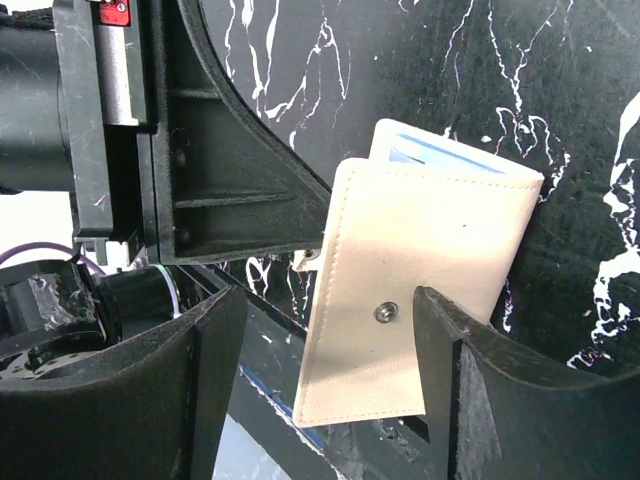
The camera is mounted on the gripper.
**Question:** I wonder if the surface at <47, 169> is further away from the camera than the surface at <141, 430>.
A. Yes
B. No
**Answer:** A.

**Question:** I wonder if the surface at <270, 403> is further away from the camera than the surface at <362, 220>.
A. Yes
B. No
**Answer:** A.

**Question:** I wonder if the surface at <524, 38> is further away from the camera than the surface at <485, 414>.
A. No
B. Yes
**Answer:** B.

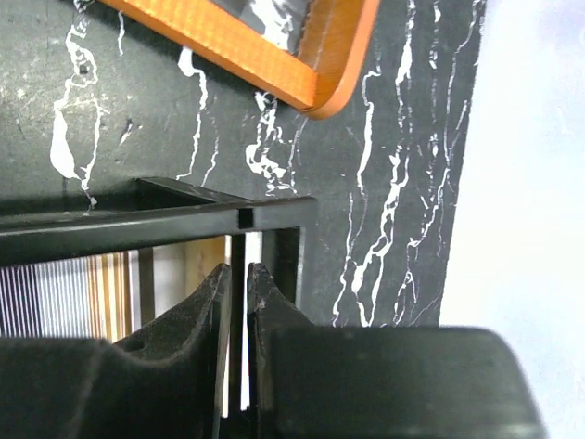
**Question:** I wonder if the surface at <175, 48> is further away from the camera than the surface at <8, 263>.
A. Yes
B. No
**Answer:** A.

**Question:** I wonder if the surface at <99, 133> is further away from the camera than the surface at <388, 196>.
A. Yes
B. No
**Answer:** B.

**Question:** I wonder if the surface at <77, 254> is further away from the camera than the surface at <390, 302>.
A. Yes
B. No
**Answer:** B.

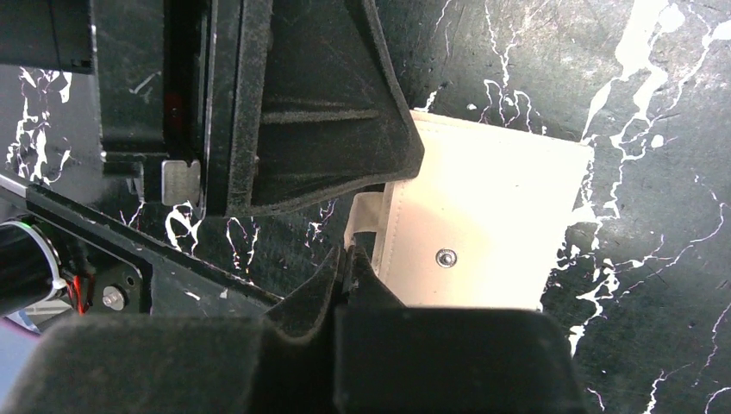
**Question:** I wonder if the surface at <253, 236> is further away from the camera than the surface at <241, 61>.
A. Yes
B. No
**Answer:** A.

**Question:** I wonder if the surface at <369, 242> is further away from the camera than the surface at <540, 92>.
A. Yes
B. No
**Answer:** A.

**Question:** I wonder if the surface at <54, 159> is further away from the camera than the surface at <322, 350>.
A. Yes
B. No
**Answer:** A.

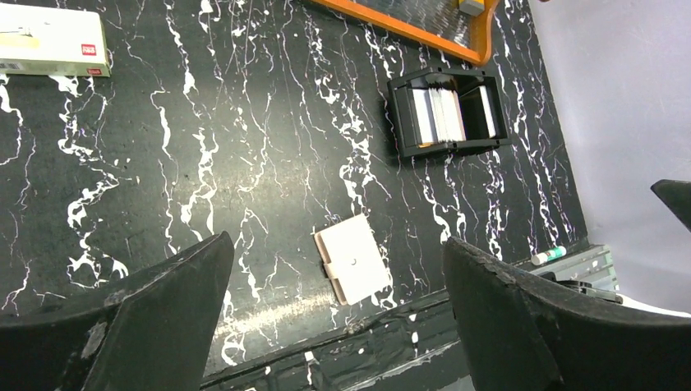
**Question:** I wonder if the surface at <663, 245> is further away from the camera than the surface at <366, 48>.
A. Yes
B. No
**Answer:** A.

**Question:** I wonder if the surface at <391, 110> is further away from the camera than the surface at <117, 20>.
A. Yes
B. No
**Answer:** A.

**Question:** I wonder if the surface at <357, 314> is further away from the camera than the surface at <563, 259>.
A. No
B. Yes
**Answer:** A.

